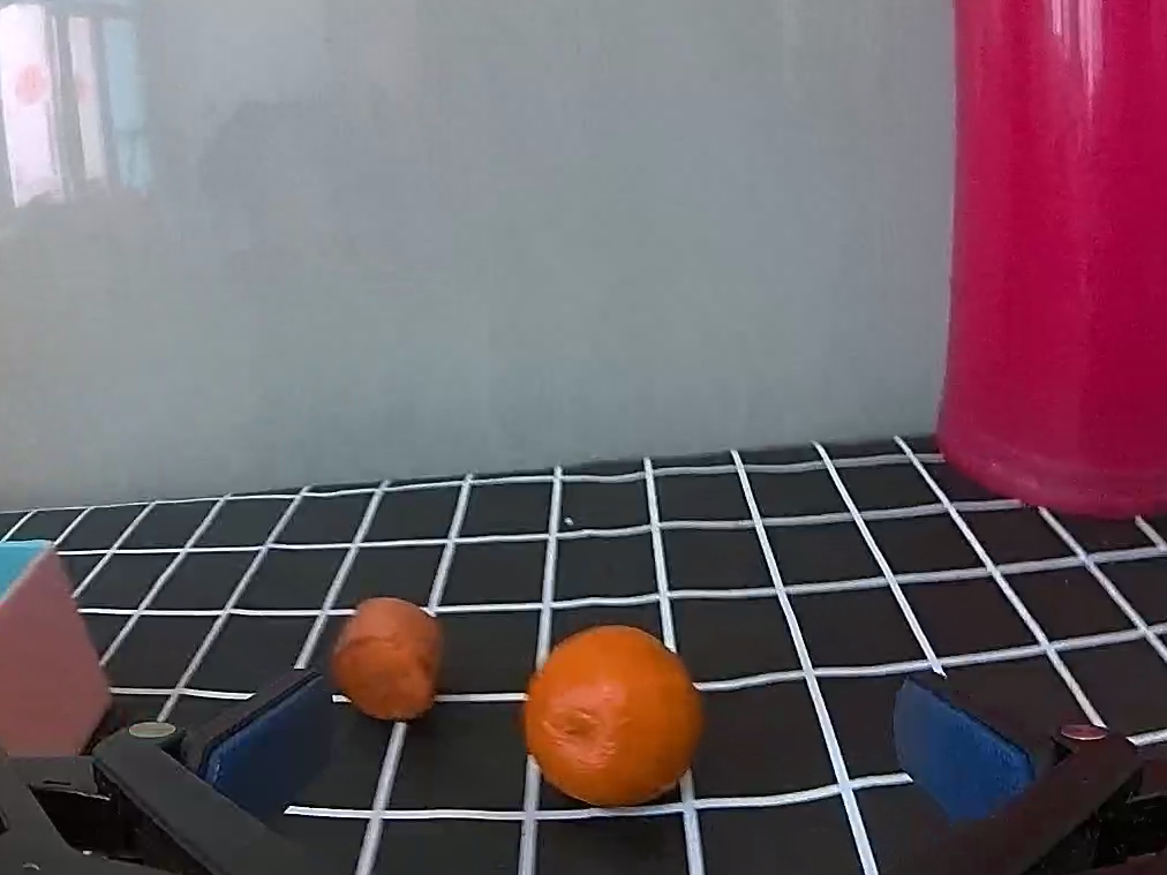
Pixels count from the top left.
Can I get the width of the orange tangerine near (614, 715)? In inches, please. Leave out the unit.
1.6
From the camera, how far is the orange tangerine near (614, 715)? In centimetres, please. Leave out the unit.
18.5
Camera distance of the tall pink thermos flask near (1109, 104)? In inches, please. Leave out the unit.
10.2
